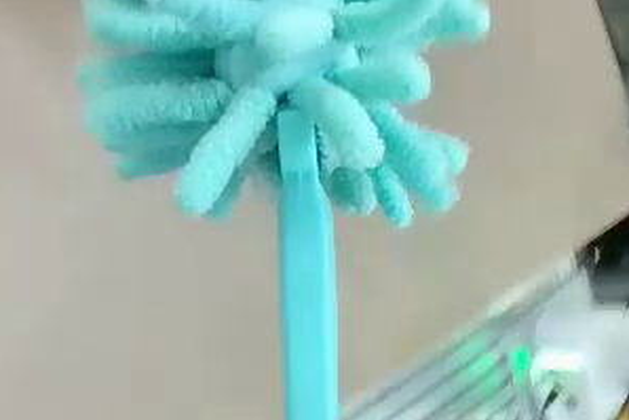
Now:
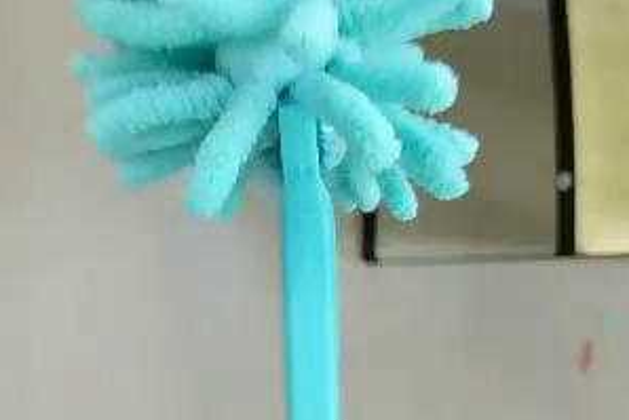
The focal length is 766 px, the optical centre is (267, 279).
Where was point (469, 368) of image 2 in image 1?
hidden
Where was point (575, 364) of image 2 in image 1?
hidden
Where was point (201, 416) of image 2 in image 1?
[15, 160]
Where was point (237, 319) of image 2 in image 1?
[19, 84]
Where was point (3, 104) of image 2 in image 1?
out of view
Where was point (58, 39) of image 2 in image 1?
out of view
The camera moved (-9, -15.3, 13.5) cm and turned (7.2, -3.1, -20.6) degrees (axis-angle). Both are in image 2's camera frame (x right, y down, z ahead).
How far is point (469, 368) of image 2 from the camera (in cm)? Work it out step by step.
In image 1: hidden, so can't triangulate
Estimated depth ~ 54.4 cm
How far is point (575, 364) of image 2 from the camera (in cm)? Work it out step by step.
In image 1: hidden, so can't triangulate
Estimated depth ~ 61.7 cm
